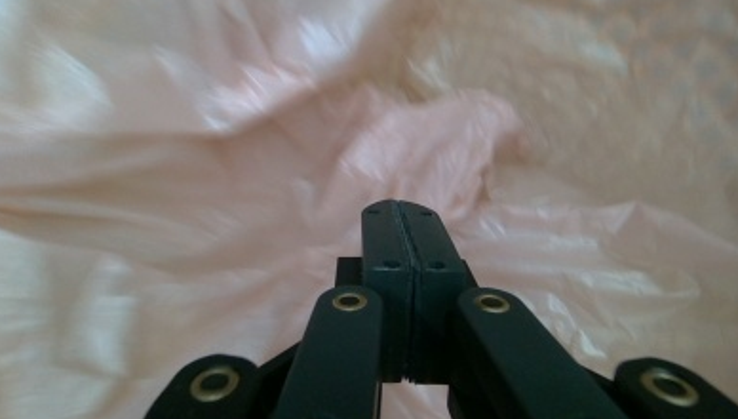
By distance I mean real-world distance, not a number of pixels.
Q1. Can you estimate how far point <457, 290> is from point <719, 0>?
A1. The segment joining point <719, 0> and point <457, 290> has a length of 14.5 centimeters.

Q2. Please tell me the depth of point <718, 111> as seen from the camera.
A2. Looking through the camera, point <718, 111> is about 15.4 centimeters away.

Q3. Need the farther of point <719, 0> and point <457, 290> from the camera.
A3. Seen from the camera, of point <719, 0> and point <457, 290> the further one is point <719, 0>.

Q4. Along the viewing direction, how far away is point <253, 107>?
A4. The depth at point <253, 107> is 14.9 centimeters.

